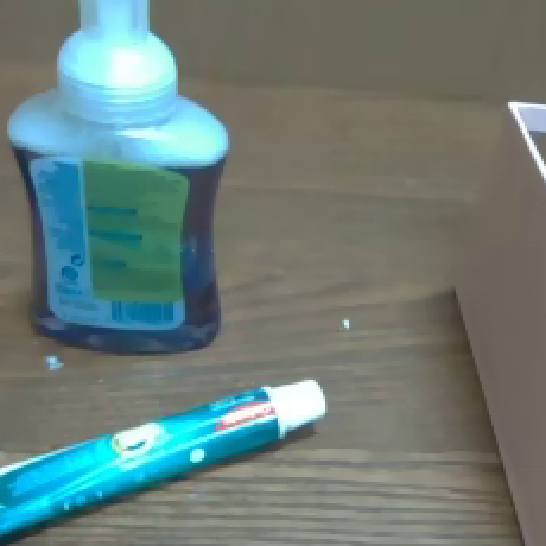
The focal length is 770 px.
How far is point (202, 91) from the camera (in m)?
0.557
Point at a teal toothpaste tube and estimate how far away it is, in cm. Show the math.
Location: (58, 485)
Endpoints: (118, 432), (139, 490)
Span in pixels = √((139 - 118)² + (490 - 432)²) = 62 px
Physical span ≈ 2.2 cm
Distance = focal length × physical span / span in pixels = 770 × 2.2 / 62 = 27.3 cm
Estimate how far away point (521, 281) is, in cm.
31.2
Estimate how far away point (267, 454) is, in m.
0.310
